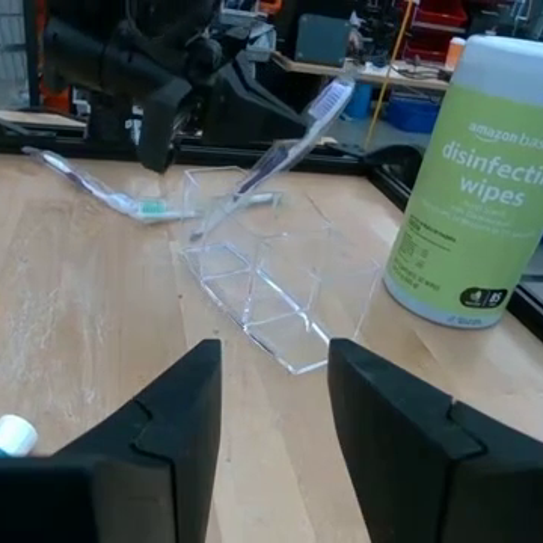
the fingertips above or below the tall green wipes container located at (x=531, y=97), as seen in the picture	below
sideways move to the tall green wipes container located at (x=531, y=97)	18 cm right
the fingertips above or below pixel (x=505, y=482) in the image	above
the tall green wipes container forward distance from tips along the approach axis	23 cm
